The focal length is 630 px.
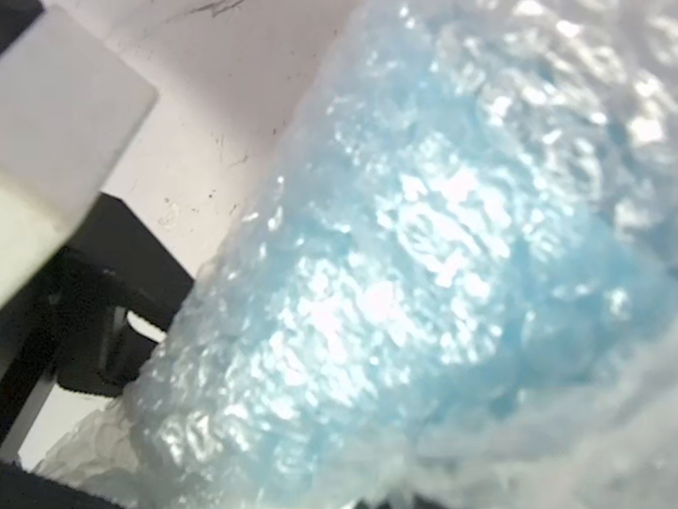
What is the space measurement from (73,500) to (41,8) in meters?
0.087

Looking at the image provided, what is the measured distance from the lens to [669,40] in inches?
2.23

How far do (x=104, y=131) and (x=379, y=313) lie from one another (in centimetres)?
4.8

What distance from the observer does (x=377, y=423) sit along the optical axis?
0.317 ft

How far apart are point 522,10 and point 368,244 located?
0.122 feet

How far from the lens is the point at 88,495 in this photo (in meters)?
0.134

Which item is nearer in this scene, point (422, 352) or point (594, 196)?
point (594, 196)

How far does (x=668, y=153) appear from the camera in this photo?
61 mm

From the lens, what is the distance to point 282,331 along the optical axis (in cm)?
10.4

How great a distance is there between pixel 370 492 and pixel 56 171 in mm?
62

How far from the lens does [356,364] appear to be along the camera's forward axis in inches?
3.78

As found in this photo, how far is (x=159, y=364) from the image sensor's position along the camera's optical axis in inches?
5.25

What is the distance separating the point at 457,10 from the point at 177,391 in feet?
0.278

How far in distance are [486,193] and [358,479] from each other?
49 mm

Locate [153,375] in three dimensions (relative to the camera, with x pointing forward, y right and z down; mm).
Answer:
(136, -37, 22)

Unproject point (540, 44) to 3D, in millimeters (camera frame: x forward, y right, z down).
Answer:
(66, 22, -21)

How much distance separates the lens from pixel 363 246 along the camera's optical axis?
0.299ft

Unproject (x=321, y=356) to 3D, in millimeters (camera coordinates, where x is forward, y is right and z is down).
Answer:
(100, -2, 14)

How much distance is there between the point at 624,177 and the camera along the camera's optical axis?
0.211 feet
